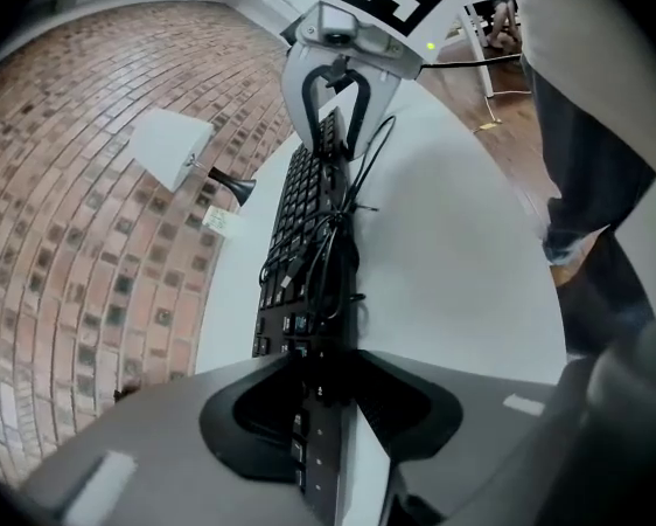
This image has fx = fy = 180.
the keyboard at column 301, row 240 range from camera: 0.15 meters
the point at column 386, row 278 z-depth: 0.12 meters
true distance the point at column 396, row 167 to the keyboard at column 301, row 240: 0.11 meters
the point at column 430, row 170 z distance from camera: 0.12 meters
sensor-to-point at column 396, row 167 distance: 0.14 meters
